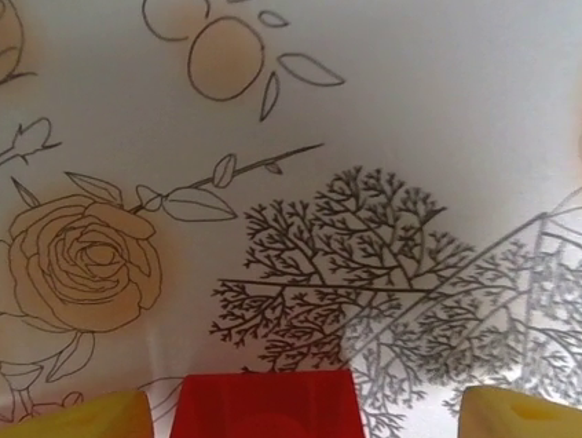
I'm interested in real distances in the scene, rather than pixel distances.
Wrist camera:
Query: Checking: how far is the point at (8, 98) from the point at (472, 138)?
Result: They're about 74 millimetres apart.
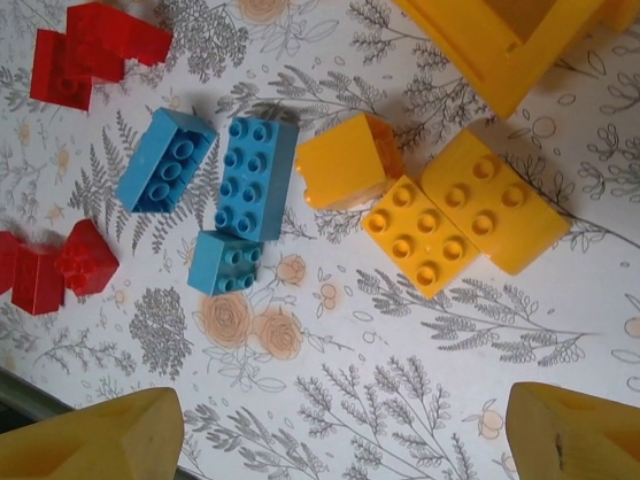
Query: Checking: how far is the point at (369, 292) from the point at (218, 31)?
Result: They're about 181 millimetres apart.
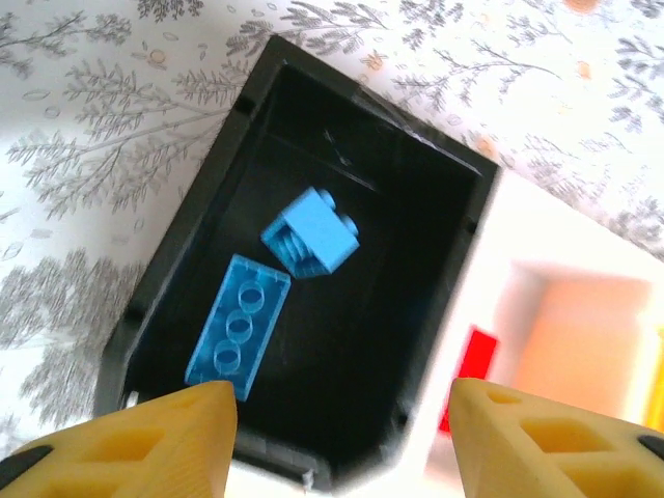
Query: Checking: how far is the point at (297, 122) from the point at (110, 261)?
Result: They're about 123 millimetres apart.
